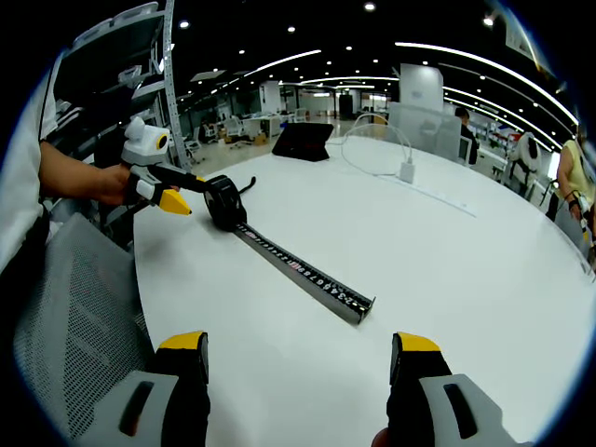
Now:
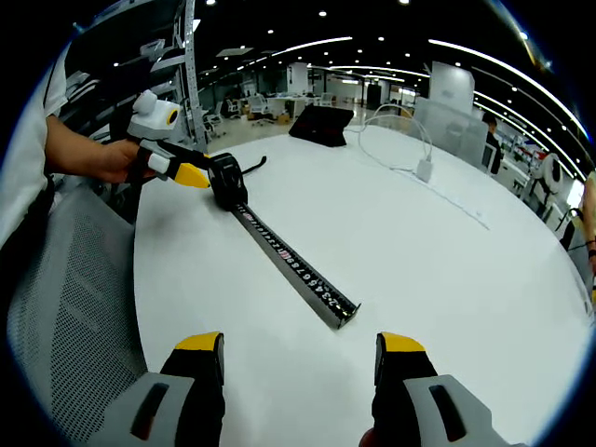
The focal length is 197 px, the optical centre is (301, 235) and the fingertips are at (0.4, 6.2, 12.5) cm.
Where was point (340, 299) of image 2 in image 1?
[355, 297]
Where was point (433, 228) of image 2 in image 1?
[424, 224]
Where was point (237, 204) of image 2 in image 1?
[238, 224]
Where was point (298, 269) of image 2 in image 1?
[311, 276]
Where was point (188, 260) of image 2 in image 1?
[196, 281]
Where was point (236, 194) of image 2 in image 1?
[235, 214]
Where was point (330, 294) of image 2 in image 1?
[345, 294]
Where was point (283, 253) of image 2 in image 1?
[293, 264]
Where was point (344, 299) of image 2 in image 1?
[359, 296]
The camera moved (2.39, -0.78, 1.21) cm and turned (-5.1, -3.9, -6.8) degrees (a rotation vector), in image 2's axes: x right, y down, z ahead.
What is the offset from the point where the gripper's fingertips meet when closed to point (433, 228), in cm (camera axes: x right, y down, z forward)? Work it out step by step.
Same point in image 1: (424, 224)
Lens distortion: too large to triangulate
Estimated depth ≈ 26.9 cm
Right of the camera ≈ 21.5 cm
Down from the camera ≈ -1.2 cm
Offset = (right, down, depth) - fingertips = (21.5, -1.2, 26.9) - (0.4, 6.2, 12.5) = (21.1, -7.4, 14.4) cm
Between the fingers? no
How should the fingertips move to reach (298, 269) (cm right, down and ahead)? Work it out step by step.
Same point in image 1: (311, 276)
Lens distortion: small
Corrected for the turn = (311, 276) rotated by (5.1, 3.9, 6.8) degrees = (320, 260)
Parallax in x = 320 - 298 = 22 px
Pixels from centre = 320 - 301 = 19 px
Depth = (focal length × move right - pixels from centre × move ahead) / parallax = (197 × 2.39 - 19 × 1.21) / 22 = (470.83 - 22.99) / 22 = 447.84 / 22 = 20.4 cm
Right of the camera = (x - centre x) × depth / focal length = (298 - 301) × 20.4 / 197 = -0.3 cm
Down from the camera = (y - centre y) × depth / focal length = (269 - 235) × 20.4 / 197 = 3.5 cm
Offset = (right, down, depth) - fingertips = (-0.3, 3.5, 20.4) - (0.4, 6.2, 12.5) = (-0.7, -2.7, 7.9) cm
Between the fingers? no
